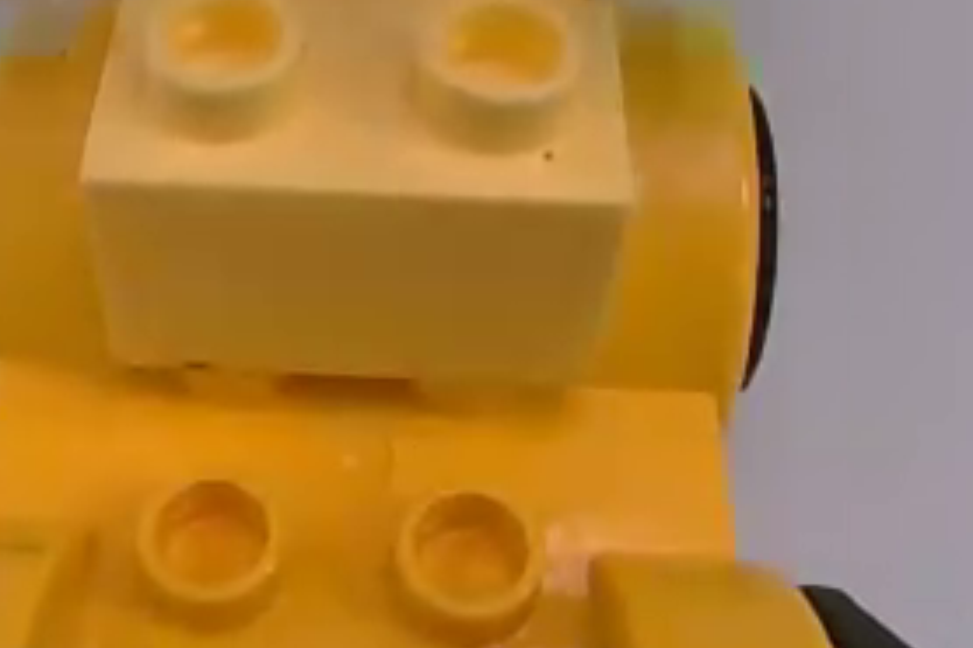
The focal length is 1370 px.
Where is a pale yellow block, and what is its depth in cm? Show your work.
Location: (358, 250)
Opposite edges: (97, 103), (629, 117)
Span in pixels = √((629 - 97)² + (117 - 103)²) = 532 px
Physical span ≈ 3.3 cm
Distance from the camera = focal length · physical span / span in pixels = 1370 · 3.3 / 532 = 8.5 cm
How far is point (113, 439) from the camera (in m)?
0.098
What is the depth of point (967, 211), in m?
0.130
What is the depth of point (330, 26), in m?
0.088
